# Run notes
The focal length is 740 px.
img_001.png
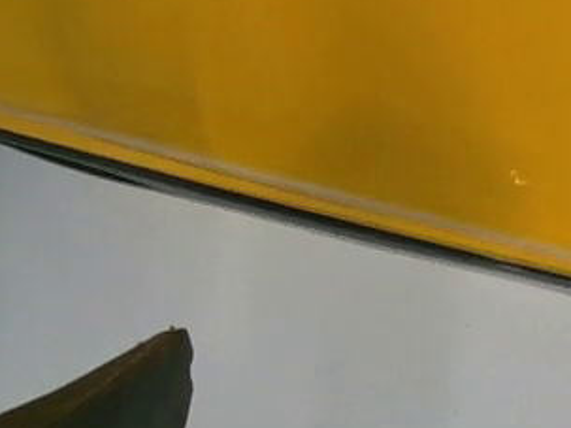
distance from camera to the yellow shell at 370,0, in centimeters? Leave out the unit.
15.8
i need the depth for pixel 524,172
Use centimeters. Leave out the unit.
15.4
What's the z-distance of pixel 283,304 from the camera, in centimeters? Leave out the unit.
39.9
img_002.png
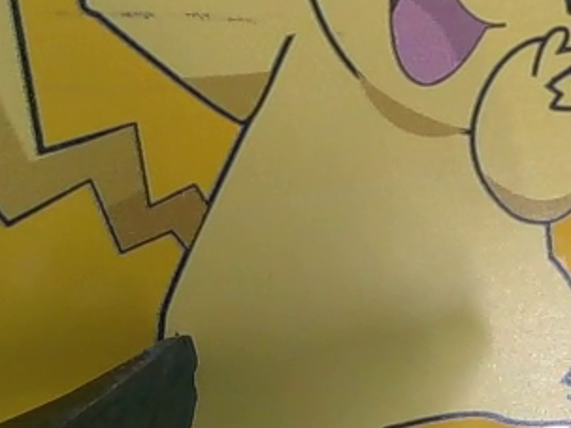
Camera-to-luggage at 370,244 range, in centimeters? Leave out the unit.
16.9
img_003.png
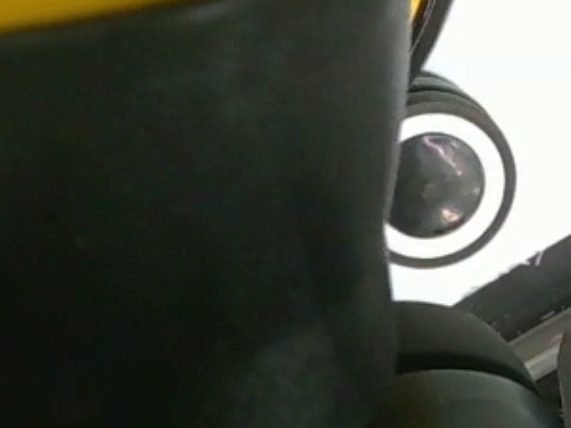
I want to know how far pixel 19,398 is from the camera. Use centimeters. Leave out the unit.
6.9
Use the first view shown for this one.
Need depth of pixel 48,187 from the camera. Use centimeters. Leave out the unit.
41.9
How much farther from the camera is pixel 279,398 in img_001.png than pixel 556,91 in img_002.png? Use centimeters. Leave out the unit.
21.9
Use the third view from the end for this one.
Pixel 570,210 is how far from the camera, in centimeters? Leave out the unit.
15.3
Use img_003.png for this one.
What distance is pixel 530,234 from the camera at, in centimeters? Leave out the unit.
27.5
